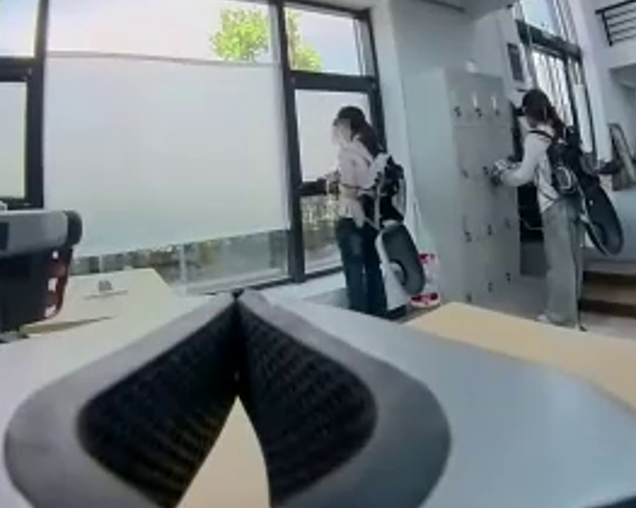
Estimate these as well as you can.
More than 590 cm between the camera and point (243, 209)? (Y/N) N
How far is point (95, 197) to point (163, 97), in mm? 762 mm
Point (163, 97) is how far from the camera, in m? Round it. Roughly 2.02 m from the viewpoint.
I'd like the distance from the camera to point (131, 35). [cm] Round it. It's 180 cm away.
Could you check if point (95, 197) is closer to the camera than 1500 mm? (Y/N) N
